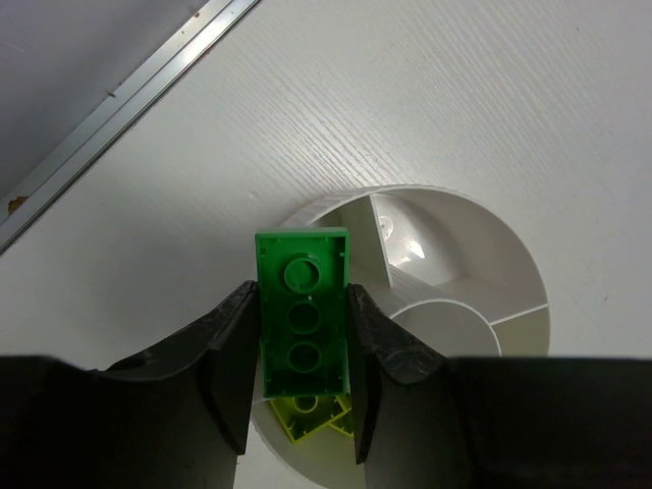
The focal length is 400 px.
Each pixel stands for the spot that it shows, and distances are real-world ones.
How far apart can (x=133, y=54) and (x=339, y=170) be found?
149mm

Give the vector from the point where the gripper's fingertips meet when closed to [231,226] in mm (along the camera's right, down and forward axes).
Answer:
(-49, -30, 100)

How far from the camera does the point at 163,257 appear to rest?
9.61 inches

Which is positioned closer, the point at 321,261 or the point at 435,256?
the point at 321,261

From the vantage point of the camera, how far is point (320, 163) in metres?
0.254

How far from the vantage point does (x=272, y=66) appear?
9.47 inches

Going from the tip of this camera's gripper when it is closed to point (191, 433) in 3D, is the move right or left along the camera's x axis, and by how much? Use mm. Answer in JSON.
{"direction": "left", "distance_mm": 17}

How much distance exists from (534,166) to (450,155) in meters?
0.065

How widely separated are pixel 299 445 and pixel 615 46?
0.335 metres

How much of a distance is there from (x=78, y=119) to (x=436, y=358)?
26.9cm

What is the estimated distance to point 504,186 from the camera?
0.279m

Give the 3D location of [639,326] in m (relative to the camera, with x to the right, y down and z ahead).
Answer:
(0.256, 0.062, 0.316)

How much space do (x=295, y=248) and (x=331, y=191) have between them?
0.412 feet

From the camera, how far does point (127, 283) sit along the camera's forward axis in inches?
9.55

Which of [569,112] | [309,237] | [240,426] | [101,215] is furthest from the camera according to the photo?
[569,112]

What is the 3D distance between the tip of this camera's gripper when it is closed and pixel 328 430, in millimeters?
111

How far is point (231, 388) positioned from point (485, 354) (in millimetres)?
109

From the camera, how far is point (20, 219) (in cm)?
24.5

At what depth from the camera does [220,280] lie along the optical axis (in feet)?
0.827

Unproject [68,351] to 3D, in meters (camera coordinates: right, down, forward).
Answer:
(-0.153, 0.063, 0.242)

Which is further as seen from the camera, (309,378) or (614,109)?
(614,109)

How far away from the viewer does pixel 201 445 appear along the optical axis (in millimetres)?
75

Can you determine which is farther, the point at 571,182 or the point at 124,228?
the point at 571,182

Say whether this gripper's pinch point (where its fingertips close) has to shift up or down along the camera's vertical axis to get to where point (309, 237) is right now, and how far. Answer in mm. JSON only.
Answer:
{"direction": "up", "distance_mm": 20}

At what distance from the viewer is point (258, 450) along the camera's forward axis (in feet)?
0.896

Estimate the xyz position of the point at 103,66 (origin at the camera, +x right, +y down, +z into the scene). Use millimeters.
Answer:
(-129, -109, 237)

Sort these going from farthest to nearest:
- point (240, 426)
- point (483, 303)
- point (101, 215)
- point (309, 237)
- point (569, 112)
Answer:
point (569, 112) > point (101, 215) > point (483, 303) > point (309, 237) > point (240, 426)
